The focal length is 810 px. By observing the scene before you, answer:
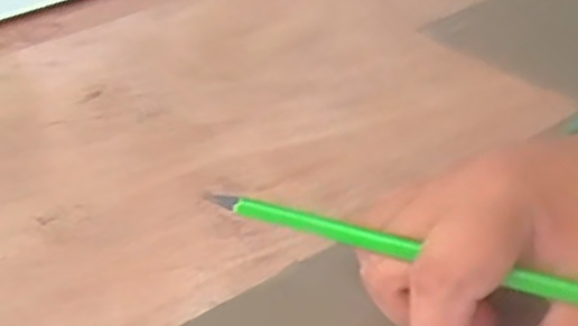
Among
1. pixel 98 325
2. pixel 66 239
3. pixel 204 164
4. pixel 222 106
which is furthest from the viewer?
pixel 222 106

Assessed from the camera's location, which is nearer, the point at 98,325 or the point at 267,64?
the point at 98,325

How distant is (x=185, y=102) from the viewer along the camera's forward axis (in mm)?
456

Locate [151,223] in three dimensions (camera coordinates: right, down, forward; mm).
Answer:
(-63, 28, 374)

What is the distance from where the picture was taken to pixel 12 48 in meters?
0.529

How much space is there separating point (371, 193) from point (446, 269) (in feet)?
0.401

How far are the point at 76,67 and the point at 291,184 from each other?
0.607ft

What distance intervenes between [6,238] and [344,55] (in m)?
0.223

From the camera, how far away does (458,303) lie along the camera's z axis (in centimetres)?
25.2

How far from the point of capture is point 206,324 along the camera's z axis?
1.029 feet

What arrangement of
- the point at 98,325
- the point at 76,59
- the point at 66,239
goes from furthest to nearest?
the point at 76,59, the point at 66,239, the point at 98,325

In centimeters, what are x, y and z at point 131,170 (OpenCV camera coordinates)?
(-7.8, 0.4, 40.9)

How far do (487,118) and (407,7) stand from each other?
148mm

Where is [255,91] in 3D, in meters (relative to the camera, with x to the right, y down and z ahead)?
(-0.019, -0.041, 0.465)

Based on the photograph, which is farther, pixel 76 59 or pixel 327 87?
pixel 76 59

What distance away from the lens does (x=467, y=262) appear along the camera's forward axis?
0.835 ft

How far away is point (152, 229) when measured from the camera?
0.371m

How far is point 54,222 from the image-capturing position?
377 mm

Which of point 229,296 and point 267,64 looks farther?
point 267,64

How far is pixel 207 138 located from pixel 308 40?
0.381 feet

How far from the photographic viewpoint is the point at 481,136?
1.359 ft

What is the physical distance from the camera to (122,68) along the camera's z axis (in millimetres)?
496

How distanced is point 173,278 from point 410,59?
0.705 feet
